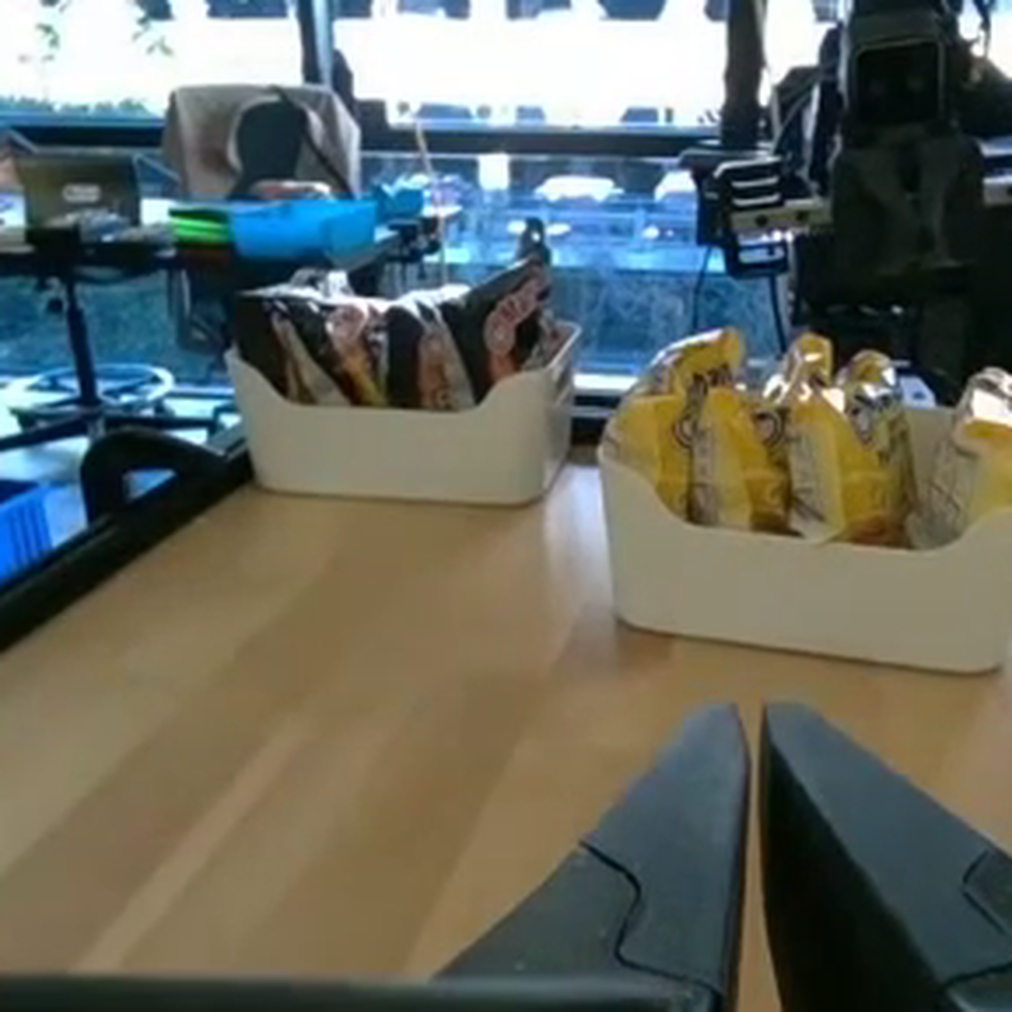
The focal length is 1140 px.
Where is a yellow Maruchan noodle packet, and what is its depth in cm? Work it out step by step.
Location: (740, 463)
Opposite edges: (740, 390), (740, 527)
Apparent size = 527 - 390 = 137 px
Actual size ≈ 5.9 cm
Distance = focal length * actual size / apparent size = 1140 * 5.9 / 137 = 49.1 cm
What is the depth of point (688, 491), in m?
0.506
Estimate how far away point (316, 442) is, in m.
0.654
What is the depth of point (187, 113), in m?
3.072
